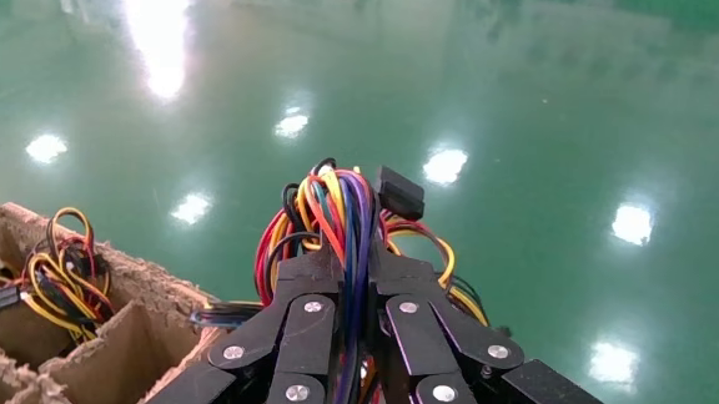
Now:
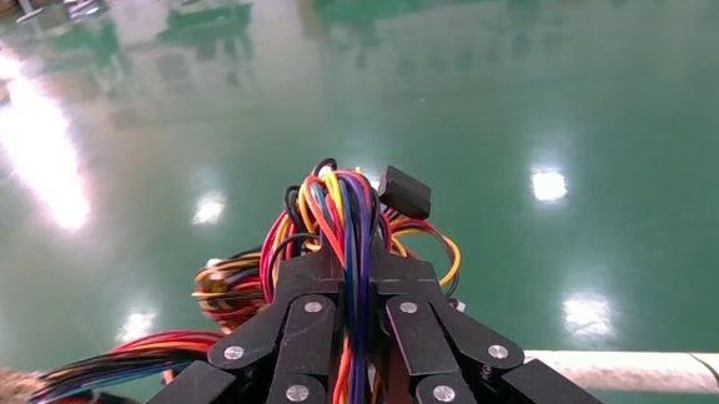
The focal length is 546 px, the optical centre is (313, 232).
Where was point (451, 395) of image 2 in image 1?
on the gripper
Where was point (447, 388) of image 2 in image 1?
on the gripper
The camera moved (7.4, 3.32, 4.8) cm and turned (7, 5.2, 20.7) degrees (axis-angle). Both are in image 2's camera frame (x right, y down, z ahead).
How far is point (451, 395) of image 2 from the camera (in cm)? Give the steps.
In image 1: it moves with the camera, so can't triangulate
Depth ≈ 8.8 cm
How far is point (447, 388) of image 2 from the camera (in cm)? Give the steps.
In image 1: it moves with the camera, so can't triangulate
Depth ≈ 9.0 cm
